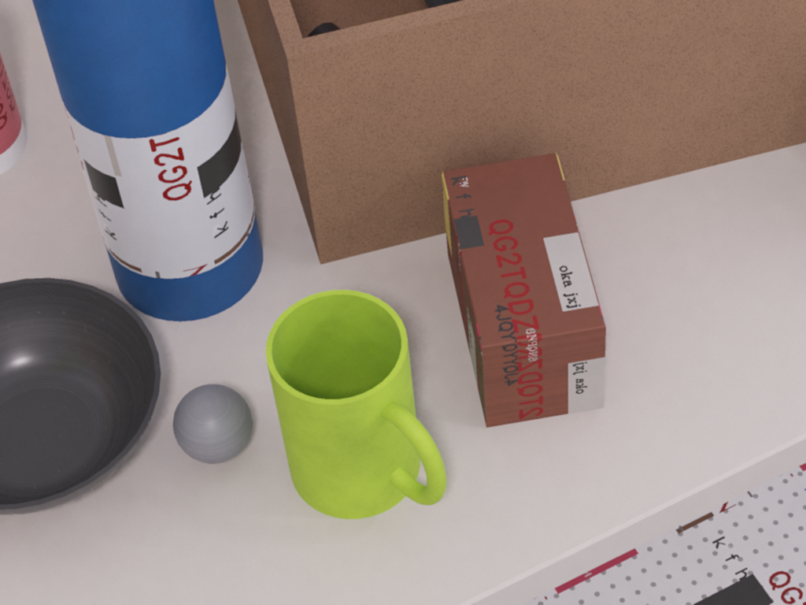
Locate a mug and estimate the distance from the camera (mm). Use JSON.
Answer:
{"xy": [357, 432], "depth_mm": 957}

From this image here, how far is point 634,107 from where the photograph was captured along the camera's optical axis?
1094mm

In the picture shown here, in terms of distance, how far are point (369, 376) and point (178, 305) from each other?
134 mm

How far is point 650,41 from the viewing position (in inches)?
41.56

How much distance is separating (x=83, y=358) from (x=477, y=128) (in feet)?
0.84

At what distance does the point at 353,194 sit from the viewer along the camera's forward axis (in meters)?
1.09

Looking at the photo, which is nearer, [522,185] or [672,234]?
[522,185]

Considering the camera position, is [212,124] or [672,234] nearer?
[212,124]

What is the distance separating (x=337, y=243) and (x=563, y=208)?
0.478 feet

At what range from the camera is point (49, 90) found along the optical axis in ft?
4.04

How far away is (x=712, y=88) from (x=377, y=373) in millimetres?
259

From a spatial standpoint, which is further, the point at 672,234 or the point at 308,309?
the point at 672,234

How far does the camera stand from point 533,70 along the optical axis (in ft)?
3.44

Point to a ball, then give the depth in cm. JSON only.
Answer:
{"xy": [212, 424], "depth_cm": 101.6}

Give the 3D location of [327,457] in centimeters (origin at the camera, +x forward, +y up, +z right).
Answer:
(97.5, -7.8, -3.8)

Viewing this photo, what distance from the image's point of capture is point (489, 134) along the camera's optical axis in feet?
3.54

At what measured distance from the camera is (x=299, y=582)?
1.00 metres

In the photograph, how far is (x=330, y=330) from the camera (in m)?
1.00

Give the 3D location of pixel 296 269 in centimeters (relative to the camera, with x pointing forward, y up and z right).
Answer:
(112.7, 2.0, -6.2)
